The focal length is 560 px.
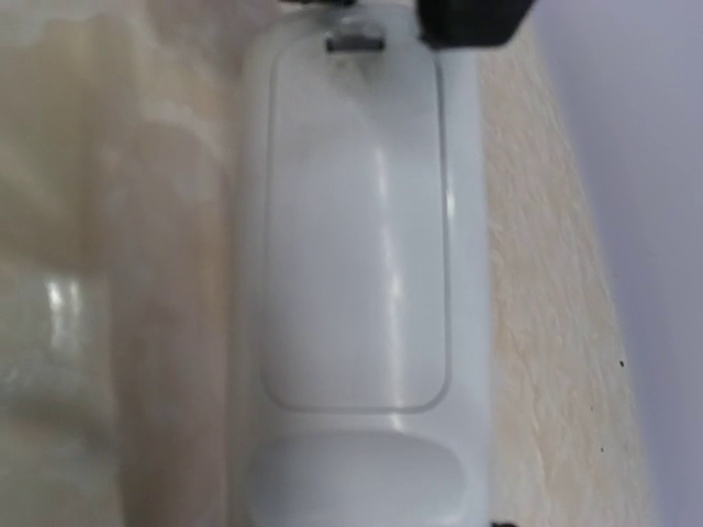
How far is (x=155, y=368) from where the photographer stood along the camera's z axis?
4.48 inches

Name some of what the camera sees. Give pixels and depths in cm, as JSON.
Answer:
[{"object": "battery cover", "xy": [357, 231], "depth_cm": 8.5}]

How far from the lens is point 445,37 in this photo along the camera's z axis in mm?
65

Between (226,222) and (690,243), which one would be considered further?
(690,243)

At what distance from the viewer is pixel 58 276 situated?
10.2 centimetres

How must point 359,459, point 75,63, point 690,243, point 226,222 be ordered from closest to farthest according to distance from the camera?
point 359,459, point 75,63, point 226,222, point 690,243

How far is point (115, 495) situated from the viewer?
99 millimetres

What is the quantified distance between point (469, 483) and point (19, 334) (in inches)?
3.21

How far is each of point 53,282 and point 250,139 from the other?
4.8 cm

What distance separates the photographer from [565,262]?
34.5cm

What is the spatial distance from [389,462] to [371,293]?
25 millimetres

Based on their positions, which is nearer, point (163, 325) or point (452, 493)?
point (452, 493)

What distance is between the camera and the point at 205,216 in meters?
0.13

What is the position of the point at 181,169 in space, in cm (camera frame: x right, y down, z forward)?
(-4.0, -2.3, 13.1)

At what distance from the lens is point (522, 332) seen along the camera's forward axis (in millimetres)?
265

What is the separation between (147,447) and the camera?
0.353ft

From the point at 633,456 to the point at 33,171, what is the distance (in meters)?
0.43

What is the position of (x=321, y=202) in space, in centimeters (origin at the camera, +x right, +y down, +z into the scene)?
(-0.4, -0.9, 8.6)
